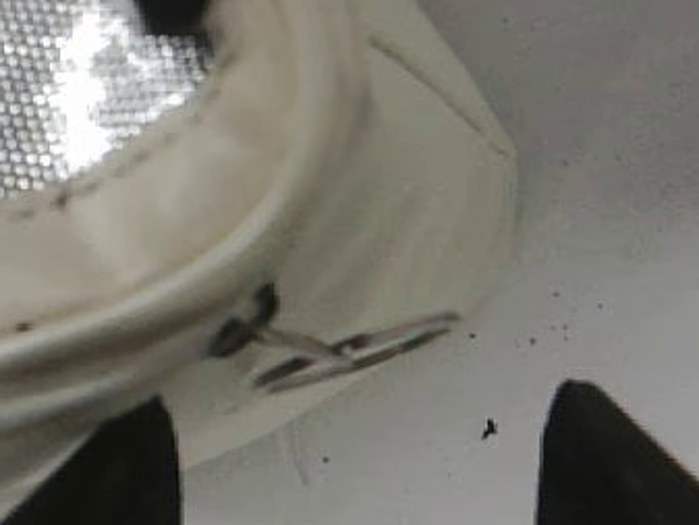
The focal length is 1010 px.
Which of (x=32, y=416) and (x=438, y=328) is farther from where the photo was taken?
(x=438, y=328)

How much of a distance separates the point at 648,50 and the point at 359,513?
4.53 inches

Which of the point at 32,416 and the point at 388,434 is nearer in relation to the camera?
the point at 32,416

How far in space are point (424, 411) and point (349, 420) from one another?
0.053 ft

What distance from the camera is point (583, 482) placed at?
0.329 feet

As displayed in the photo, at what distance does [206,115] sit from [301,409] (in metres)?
0.13

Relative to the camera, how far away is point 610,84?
21.5 cm

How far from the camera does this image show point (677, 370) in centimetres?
20.5

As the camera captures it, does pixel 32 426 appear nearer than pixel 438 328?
Yes

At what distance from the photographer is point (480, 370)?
0.701 ft

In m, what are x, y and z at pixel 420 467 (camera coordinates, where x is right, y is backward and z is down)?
(0.015, -0.214, 0.043)

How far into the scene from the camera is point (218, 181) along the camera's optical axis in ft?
0.31

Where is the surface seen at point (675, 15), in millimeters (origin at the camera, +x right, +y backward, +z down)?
(69, -214, -52)

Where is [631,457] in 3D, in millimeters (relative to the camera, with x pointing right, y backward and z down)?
(27, -98, 19)

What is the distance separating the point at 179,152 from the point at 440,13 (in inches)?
5.54

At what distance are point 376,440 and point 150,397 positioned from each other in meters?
0.11

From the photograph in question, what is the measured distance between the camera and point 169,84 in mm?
99

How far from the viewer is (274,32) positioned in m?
0.09

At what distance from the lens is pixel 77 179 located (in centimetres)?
10.0

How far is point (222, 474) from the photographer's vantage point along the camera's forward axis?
223 millimetres
